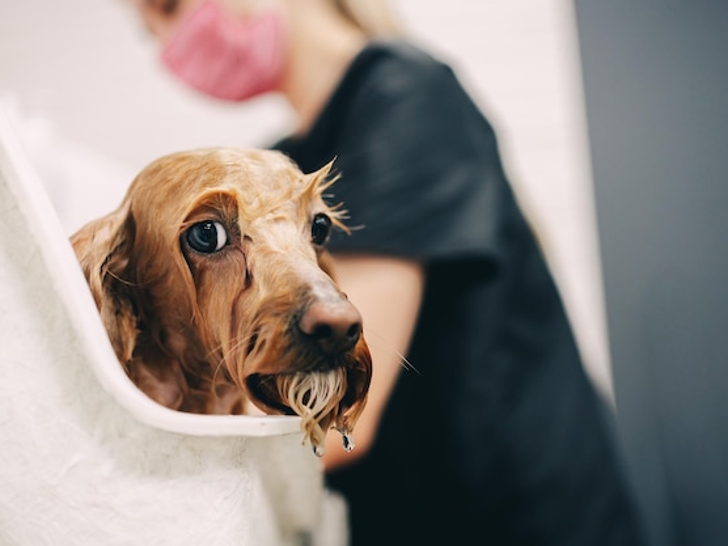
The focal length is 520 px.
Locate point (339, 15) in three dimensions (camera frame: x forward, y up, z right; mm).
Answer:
(597, 297, -28)

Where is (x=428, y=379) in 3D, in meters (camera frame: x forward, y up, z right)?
(0.54, -0.11, 0.07)

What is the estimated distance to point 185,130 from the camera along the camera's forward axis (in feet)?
3.52

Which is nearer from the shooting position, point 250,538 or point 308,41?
point 250,538

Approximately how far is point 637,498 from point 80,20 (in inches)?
53.4

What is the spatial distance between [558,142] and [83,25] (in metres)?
1.02

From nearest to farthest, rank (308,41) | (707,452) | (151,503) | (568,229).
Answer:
(151,503)
(308,41)
(707,452)
(568,229)

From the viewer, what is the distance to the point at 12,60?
3.44ft

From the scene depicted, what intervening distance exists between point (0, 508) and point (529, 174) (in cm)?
103

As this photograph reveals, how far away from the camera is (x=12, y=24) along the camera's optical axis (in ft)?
3.38

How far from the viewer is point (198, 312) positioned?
209 mm

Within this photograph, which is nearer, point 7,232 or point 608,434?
point 7,232

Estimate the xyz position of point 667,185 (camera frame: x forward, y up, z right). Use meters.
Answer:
(0.59, 0.10, 0.35)

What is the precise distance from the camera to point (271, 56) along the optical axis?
0.39 m

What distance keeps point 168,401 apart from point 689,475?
0.63m

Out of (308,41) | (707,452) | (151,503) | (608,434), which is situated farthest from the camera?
(608,434)

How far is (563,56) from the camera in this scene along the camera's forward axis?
105 centimetres

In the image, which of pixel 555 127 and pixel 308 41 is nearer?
pixel 308 41

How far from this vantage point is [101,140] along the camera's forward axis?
1074mm

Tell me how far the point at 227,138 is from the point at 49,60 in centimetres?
40

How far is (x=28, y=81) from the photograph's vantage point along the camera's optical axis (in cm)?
106

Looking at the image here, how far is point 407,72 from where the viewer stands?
49 cm

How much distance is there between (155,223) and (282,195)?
0.06 m
